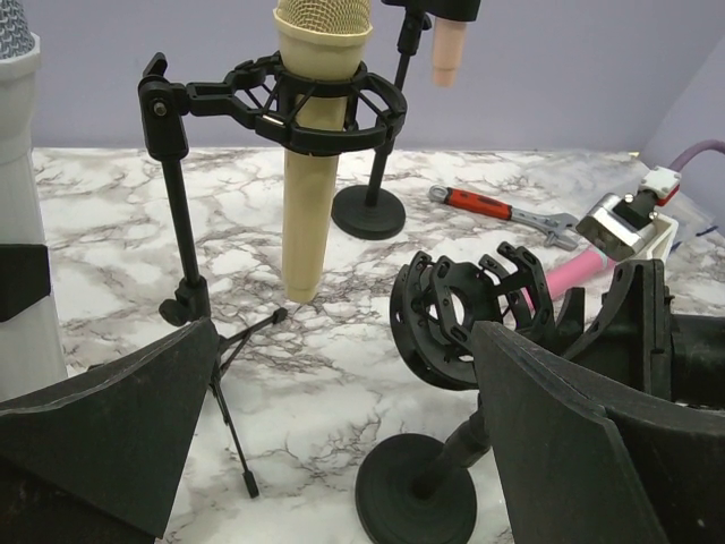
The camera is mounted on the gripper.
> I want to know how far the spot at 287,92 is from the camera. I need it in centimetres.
23.1 cm
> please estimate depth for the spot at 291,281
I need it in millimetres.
339 mm
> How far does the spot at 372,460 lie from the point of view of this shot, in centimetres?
40.4 cm
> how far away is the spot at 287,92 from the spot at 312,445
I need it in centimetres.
31.3 cm
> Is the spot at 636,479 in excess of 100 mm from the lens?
no
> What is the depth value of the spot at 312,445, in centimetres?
41.4 cm
